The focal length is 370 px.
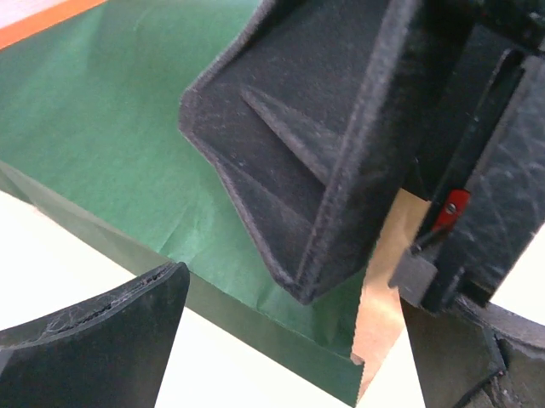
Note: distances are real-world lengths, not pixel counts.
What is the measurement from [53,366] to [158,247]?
0.097 meters

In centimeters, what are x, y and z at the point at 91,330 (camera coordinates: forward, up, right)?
(8.6, -2.9, -4.1)

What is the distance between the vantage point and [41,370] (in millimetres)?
71

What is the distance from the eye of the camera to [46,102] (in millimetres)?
257

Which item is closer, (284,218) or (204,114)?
(284,218)

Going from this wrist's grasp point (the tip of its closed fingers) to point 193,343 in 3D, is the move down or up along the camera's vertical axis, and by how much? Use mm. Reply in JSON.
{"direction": "down", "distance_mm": 108}

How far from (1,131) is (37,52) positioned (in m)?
0.076

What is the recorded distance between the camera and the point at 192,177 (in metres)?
0.189

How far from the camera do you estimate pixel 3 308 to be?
1.094 ft

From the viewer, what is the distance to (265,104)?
0.286 feet

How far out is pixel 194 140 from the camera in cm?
11.3

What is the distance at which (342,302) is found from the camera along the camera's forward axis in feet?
0.448

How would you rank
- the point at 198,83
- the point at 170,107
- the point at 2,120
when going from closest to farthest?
the point at 198,83 → the point at 170,107 → the point at 2,120

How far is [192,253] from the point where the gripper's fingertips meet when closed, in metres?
0.046

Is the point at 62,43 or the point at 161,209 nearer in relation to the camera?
the point at 161,209

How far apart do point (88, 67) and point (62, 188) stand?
100mm

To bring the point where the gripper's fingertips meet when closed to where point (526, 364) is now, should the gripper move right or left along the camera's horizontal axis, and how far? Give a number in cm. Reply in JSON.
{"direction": "right", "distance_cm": 3.6}

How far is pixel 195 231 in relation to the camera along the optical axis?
0.171 metres

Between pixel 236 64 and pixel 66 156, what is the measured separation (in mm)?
170

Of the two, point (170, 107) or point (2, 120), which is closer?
point (170, 107)

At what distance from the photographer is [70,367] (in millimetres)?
80

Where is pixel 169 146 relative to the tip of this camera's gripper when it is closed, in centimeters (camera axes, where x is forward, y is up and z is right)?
(5.6, 5.6, -6.3)

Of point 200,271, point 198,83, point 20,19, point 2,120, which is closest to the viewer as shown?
point 198,83

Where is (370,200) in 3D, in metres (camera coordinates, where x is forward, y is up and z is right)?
(0.064, 0.001, 0.017)

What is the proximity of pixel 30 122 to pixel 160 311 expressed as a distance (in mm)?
193

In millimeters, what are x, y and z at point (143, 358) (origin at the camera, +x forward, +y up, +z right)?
(112, -46, -38)
